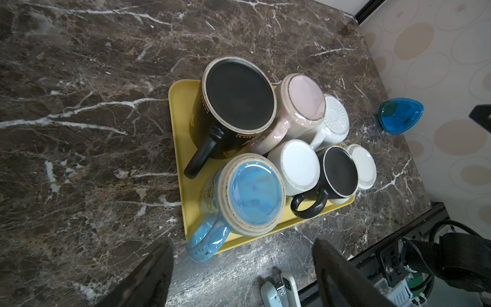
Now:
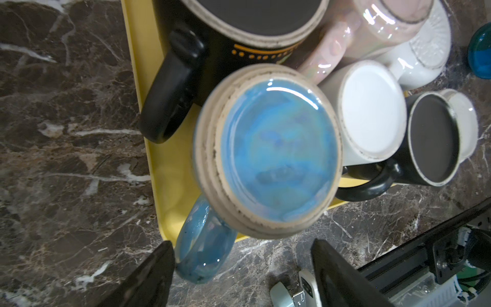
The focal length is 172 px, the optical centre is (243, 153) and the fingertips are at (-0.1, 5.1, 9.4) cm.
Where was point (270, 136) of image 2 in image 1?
[250, 184]
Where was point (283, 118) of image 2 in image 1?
[256, 178]
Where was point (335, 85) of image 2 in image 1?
[279, 151]
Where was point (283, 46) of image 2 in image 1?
[257, 133]
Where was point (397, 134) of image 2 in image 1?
[315, 174]
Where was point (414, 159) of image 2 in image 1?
[331, 185]
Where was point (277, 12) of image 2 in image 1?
[254, 119]
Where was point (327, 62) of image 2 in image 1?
[278, 136]
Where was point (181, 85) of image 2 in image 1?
[211, 149]
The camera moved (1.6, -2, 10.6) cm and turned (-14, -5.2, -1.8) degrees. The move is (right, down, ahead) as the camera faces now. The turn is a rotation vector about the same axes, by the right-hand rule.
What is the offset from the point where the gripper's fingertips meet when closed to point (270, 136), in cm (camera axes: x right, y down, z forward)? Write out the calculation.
Same point in image 1: (250, 184)
Lens distortion: small
With the camera's turn undone = (250, 184) rotated by (14, 5.2, 1.8) degrees = (265, 142)
Parallax in y = 142 − 136 = 6 px, too small to triangulate
Depth ≈ 8.3 cm
Right of the camera = (x − centre x) × depth / focal length = (270 − 243) × 8.3 / 172 = 1.3 cm
Down from the camera = (y − centre y) × depth / focal length = (136 − 153) × 8.3 / 172 = -0.8 cm
From the fingertips = (right, down, depth) − fingertips = (1.3, -0.8, 8.3) − (-0.1, 5.1, 9.4) = (1.4, -5.9, -1.1) cm
Between the fingers? no
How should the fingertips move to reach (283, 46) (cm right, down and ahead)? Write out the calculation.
Same point in image 1: (257, 133)
Lens distortion: small, but non-square pixels can throw off triangulation
Depth ≈ 9.2 cm
Right of the camera ≈ 2.1 cm
Down from the camera ≈ -5.3 cm
From the fingertips = (right, down, depth) − fingertips = (2.1, -5.3, 9.2) − (-0.1, 5.1, 9.4) = (2.2, -10.4, -0.2) cm
Between the fingers? no
